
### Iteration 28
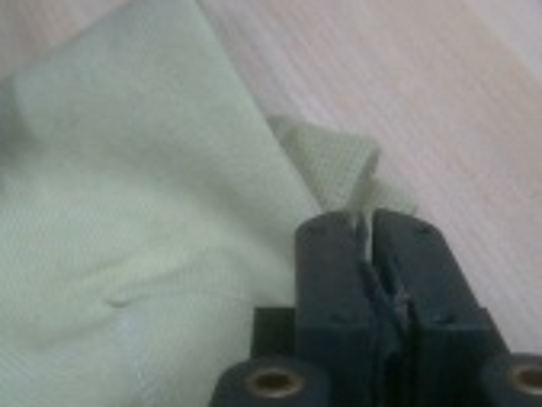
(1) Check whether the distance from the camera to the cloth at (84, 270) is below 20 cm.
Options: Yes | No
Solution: Yes

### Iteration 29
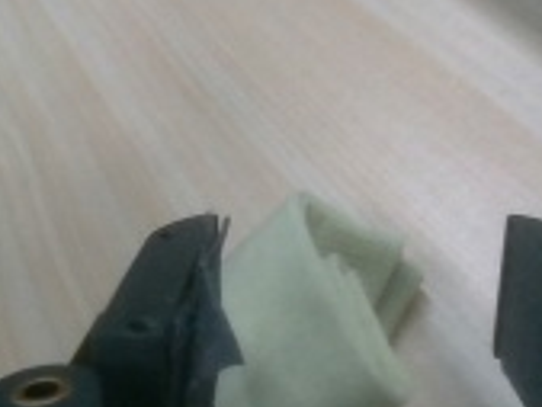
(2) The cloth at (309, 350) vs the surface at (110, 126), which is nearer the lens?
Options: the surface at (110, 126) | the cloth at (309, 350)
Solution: the cloth at (309, 350)
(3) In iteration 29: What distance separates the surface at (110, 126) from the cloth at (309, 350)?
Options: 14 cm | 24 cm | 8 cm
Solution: 14 cm
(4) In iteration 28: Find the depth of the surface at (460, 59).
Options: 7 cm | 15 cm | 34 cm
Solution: 15 cm

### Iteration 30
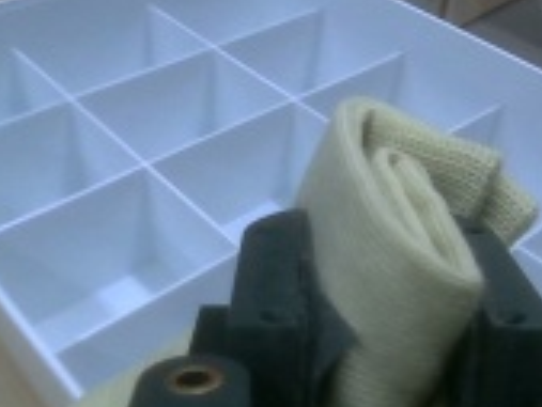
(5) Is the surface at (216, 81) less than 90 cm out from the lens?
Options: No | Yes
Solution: Yes
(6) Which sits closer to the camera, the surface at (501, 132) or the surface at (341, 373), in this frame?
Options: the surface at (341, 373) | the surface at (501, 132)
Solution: the surface at (341, 373)
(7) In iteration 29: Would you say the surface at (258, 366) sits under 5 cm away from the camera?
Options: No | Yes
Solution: No

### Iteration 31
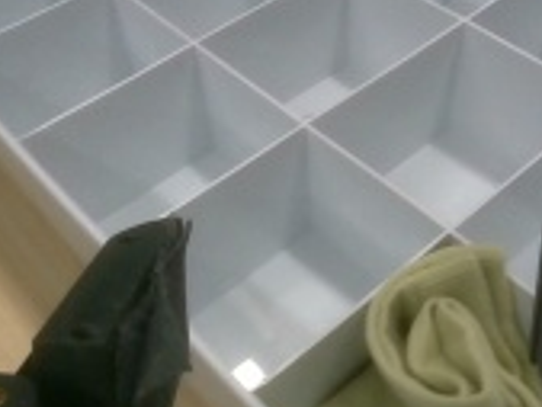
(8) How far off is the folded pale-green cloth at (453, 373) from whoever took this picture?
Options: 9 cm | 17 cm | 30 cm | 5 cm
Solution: 17 cm
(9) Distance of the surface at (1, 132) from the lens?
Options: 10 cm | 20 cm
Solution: 20 cm
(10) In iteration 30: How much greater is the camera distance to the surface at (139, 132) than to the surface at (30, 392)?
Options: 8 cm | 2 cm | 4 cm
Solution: 8 cm
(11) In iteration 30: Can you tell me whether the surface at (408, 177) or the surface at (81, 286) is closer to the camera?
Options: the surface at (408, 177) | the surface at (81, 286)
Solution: the surface at (408, 177)
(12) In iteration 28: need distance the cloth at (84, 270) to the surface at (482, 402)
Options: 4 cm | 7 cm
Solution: 7 cm
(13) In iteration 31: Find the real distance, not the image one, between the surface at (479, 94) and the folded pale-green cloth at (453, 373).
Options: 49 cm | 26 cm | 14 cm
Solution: 14 cm
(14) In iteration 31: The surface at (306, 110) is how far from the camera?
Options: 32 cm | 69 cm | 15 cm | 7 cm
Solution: 32 cm
